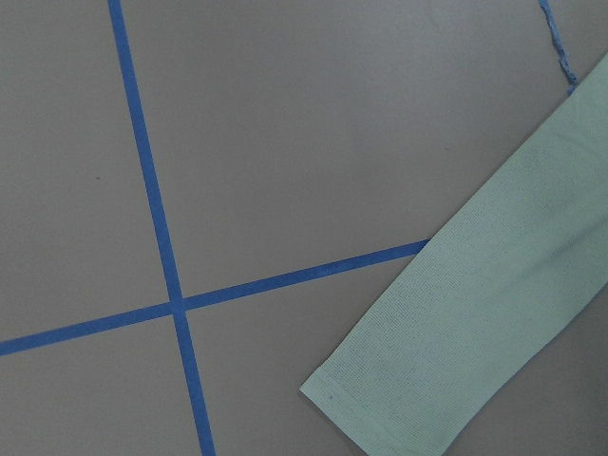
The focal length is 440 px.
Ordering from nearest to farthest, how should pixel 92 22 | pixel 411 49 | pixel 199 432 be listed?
pixel 199 432
pixel 92 22
pixel 411 49

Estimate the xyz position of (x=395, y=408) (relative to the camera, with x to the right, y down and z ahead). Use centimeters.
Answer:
(7.3, 14.3, 35.4)

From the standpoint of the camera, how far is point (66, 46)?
0.359m

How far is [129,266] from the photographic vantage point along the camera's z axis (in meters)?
0.342

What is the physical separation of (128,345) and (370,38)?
0.331 metres

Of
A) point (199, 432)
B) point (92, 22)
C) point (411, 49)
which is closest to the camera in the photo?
point (199, 432)

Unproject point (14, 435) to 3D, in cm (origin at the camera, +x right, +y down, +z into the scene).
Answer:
(-20.9, 14.8, 31.6)

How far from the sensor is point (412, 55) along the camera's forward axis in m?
0.404

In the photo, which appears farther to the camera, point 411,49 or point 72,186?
point 411,49

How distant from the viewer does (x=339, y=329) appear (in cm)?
36.1

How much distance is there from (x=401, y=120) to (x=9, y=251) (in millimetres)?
334

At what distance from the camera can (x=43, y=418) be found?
12.58 inches

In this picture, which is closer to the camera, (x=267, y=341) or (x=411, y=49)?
(x=267, y=341)

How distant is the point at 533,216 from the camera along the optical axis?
0.393 meters

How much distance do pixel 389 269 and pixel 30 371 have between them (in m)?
0.286

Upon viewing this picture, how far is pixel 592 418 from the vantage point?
1.247ft

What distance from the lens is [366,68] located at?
395mm

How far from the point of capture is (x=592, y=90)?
425mm

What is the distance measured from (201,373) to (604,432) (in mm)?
348

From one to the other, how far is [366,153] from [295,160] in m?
0.062

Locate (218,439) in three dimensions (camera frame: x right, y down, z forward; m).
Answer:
(-0.066, 0.158, 0.335)
